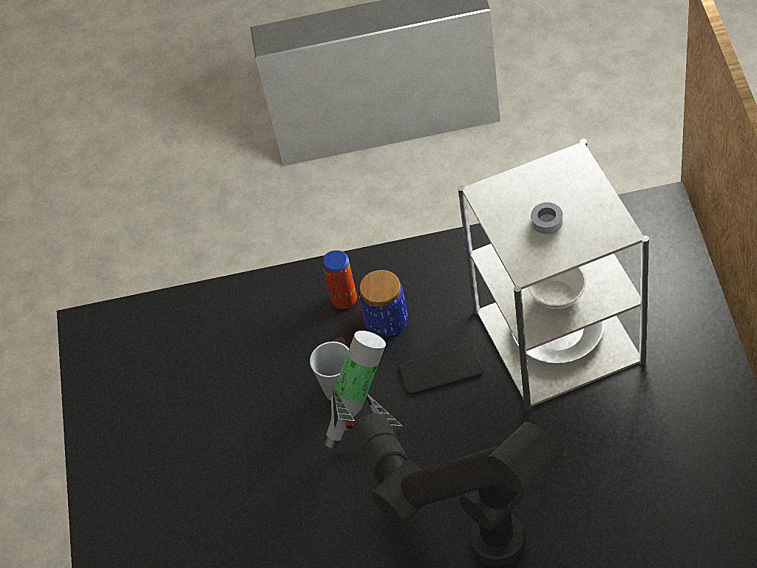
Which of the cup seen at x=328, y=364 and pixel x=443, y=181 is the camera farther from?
pixel x=443, y=181

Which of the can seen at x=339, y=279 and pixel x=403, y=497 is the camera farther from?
can seen at x=339, y=279

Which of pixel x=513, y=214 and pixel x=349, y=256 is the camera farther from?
pixel x=349, y=256

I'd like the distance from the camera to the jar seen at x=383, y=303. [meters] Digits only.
3.14

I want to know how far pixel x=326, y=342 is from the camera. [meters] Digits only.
3.11

